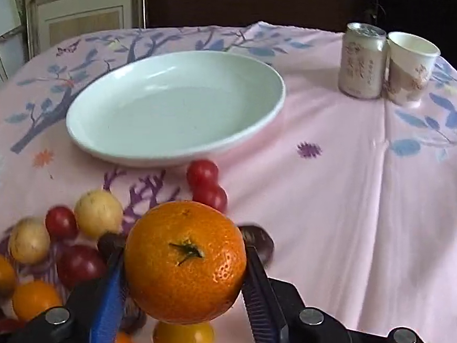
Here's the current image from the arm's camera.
[request] Suppose a light puff of air blows the paper cup slightly toward the camera's right. Do the paper cup and the large orange at (185, 252) end up closer together or further apart?
[reply] Further apart.
[request] To drag the paper cup toward the centre of the photo, which way should it be pulled, right or left?
[reply] Left.
[request] Would the paper cup need a longer hook than the large orange at (185, 252) to pull it in to the camera?
[reply] Yes.
